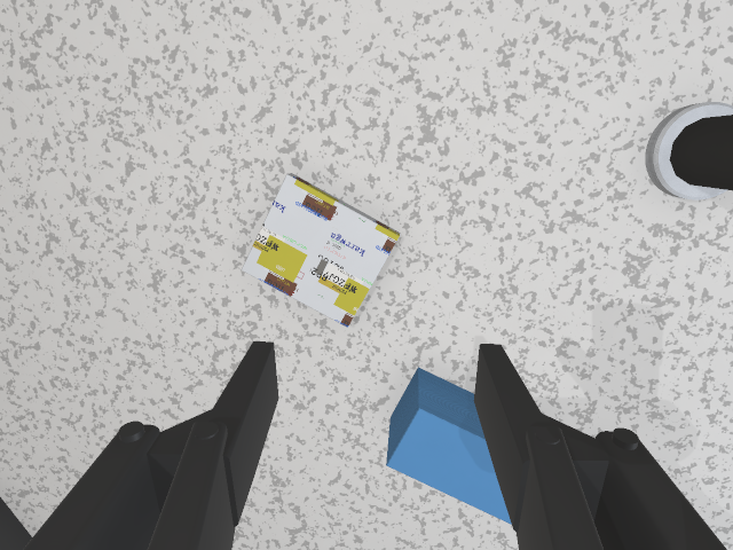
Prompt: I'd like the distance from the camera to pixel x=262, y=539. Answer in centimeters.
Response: 63.4

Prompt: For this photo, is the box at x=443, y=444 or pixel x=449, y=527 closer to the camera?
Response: box at x=443, y=444

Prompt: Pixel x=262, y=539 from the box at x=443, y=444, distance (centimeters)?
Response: 32.8

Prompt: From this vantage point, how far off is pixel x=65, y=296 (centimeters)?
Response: 57.1

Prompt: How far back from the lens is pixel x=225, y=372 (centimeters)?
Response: 57.7

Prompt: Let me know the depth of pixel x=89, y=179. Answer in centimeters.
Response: 53.2

